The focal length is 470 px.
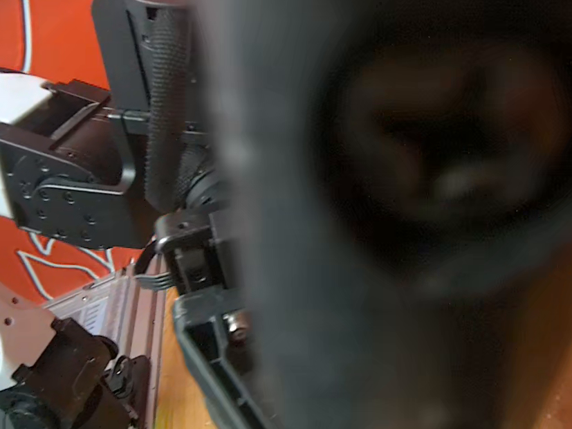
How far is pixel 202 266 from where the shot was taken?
179mm

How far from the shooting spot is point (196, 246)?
0.179 m

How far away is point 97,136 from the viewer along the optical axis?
25.9 centimetres

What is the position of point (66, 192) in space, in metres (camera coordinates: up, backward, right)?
(0.010, -0.254, -0.107)

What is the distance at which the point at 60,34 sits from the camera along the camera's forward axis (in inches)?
24.55

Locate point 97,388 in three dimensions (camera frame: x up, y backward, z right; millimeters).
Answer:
(-159, -485, -178)

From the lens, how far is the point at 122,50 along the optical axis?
0.727 feet

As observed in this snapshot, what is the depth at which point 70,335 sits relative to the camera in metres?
0.462

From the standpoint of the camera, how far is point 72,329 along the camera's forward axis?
18.34 inches

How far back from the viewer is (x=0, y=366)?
417 mm

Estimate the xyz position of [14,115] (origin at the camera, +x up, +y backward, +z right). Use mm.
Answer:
(47, -266, -136)

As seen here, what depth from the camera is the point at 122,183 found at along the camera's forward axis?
0.250 m
